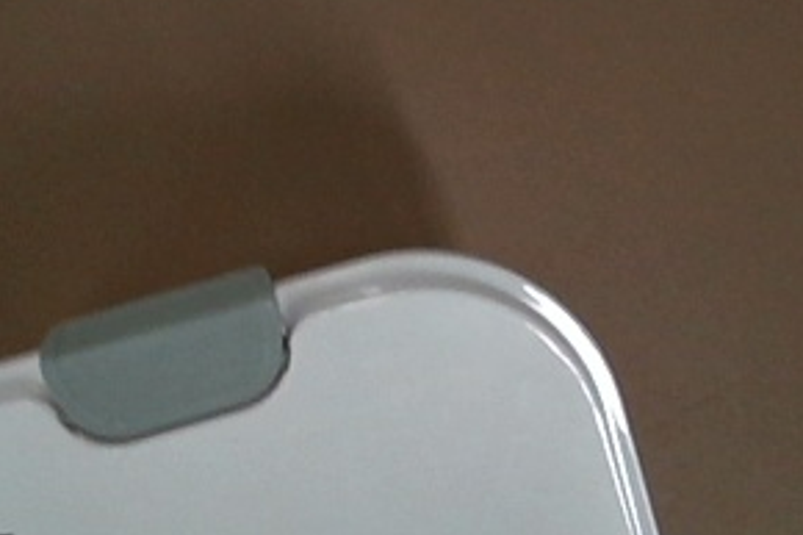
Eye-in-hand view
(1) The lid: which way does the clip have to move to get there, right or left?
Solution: right
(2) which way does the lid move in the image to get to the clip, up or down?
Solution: up
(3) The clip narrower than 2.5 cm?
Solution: no
